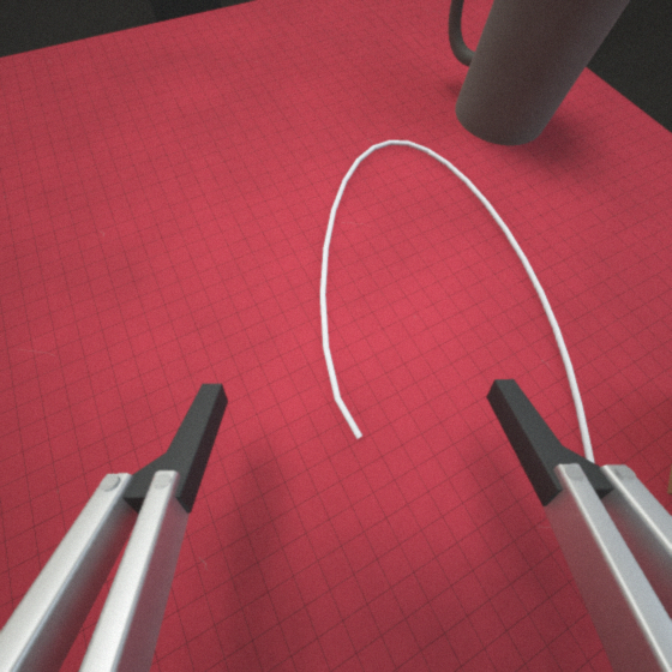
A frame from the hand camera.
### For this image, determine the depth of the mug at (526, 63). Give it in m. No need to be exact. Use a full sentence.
From where the picture was taken, the mug at (526, 63) is about 0.20 m away.

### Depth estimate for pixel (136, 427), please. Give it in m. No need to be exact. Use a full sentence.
The estimated depth of pixel (136, 427) from the camera is 0.16 m.

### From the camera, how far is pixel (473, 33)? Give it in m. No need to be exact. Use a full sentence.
Pixel (473, 33) appears at a camera distance of 0.31 m.

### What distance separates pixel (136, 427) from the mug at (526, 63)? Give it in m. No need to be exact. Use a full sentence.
A straight line from pixel (136, 427) to the mug at (526, 63) would be 0.33 m long.

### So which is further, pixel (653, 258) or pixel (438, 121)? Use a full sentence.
Out of pixel (653, 258) and pixel (438, 121), the one further from the camera is pixel (438, 121).

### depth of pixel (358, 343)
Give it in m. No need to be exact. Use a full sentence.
The camera is separated from pixel (358, 343) by 0.18 m.

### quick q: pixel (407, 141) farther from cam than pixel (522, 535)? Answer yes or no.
yes

